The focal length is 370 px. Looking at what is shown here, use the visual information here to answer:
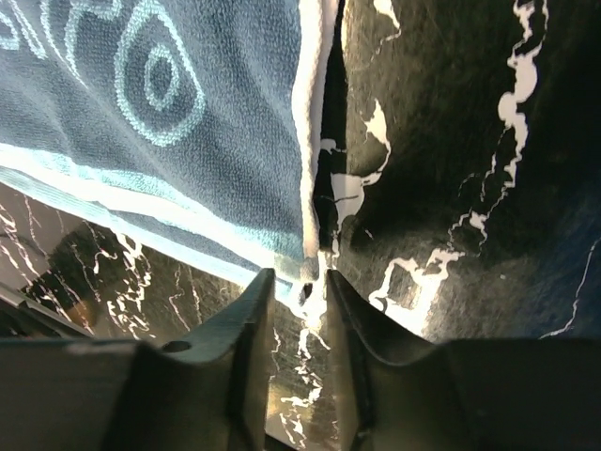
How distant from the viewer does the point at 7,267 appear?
382mm

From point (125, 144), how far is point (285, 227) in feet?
0.27

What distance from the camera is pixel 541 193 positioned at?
0.11 metres

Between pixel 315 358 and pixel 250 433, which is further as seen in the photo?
pixel 315 358

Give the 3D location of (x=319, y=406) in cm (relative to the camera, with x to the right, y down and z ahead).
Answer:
(1.0, 11.6, 24.1)

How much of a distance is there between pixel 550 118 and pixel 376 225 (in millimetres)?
64

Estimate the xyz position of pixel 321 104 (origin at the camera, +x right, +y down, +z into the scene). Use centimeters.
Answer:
(0.6, -4.0, 11.9)

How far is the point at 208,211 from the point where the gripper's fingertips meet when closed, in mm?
48

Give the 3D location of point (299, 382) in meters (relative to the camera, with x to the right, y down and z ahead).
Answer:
(-0.003, 0.098, 0.236)

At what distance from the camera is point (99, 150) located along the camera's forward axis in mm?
170

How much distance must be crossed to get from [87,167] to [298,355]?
0.15 meters

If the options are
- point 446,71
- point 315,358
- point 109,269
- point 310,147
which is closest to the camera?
point 446,71

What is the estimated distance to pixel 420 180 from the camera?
0.12m

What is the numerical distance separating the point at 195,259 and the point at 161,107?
0.09 metres

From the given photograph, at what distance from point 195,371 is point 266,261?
124mm

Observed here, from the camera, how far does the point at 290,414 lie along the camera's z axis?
269 mm

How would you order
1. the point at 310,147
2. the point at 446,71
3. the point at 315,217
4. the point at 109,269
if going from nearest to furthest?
1. the point at 446,71
2. the point at 310,147
3. the point at 315,217
4. the point at 109,269

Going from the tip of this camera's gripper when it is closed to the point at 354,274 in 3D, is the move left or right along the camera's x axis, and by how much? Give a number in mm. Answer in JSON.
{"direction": "right", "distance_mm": 24}

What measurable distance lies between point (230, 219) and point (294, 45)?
0.239 feet

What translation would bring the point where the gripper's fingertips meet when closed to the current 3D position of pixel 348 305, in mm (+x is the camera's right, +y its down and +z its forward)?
(14, 2, -47)

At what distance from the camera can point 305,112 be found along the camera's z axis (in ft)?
0.37

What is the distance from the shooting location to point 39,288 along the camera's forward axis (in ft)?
1.23

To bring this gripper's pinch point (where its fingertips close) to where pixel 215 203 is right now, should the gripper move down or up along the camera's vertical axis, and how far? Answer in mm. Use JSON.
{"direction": "up", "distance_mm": 30}

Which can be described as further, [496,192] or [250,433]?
[496,192]

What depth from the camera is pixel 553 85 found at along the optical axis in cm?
9.2

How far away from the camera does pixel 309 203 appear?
138mm
